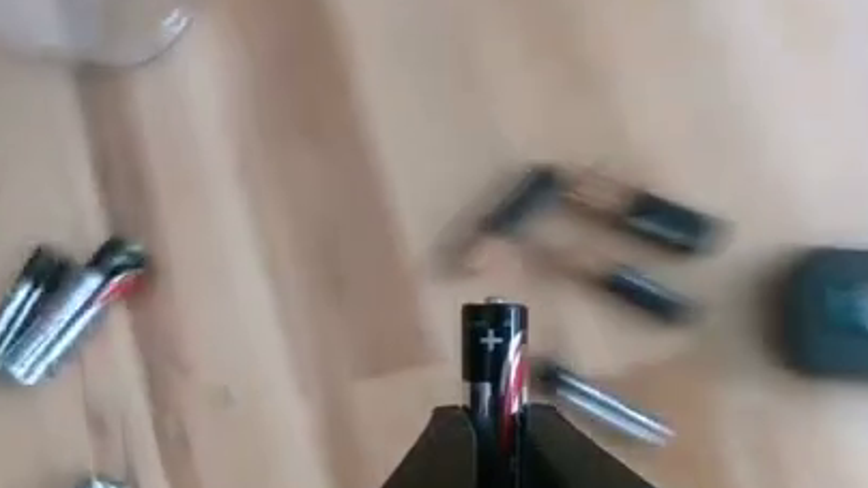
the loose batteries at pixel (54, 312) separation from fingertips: 16.3 cm.
